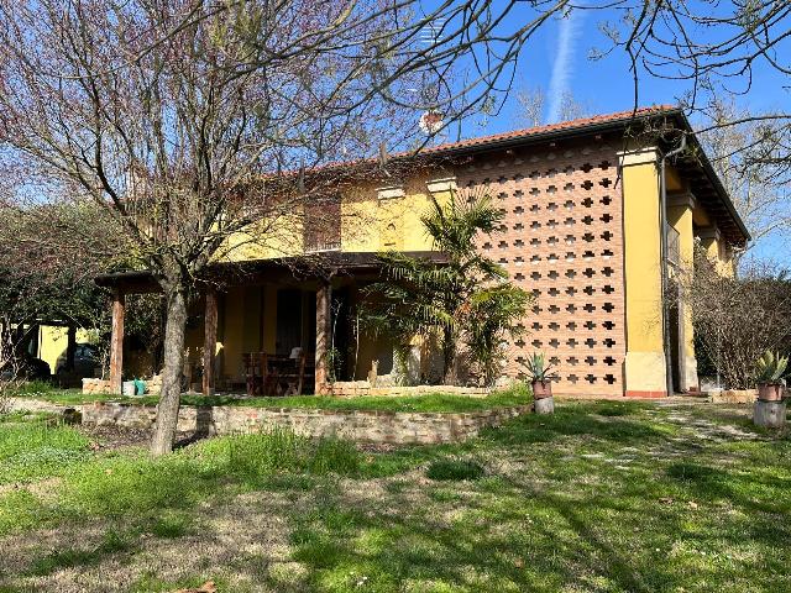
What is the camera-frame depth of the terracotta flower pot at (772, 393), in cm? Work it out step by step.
Opposite edges: (757, 391), (783, 391)
Physical span parallel to the image plane ≈ 33.7 cm
Span in pixels = 783 − 757 = 26 px
Focal length ≈ 650 px
Distance = focal length × physical span / span in pixels = 650 × 33.7 / 26 = 842.5 cm
